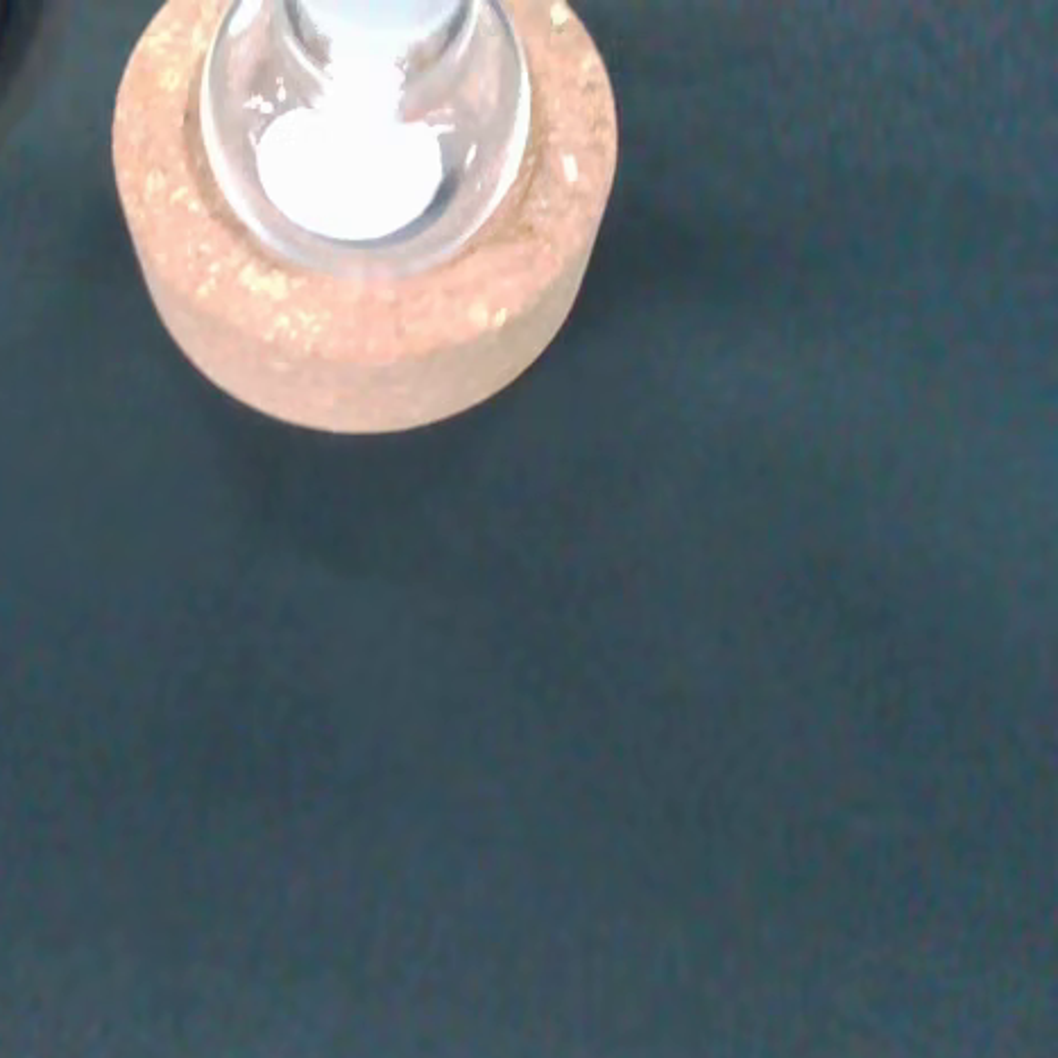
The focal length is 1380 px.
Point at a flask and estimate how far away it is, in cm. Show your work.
Location: (356, 161)
Endpoints: (202, 138), (526, 138)
Span in the image = 526 - 202 = 324 px
Physical span: about 4.9 cm
Depth = focal length * physical span / span in the image = 1380 * 4.9 / 324 = 20.9 cm
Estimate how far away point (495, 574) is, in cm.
22.4
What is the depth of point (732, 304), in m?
0.24
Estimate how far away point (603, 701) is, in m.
0.22
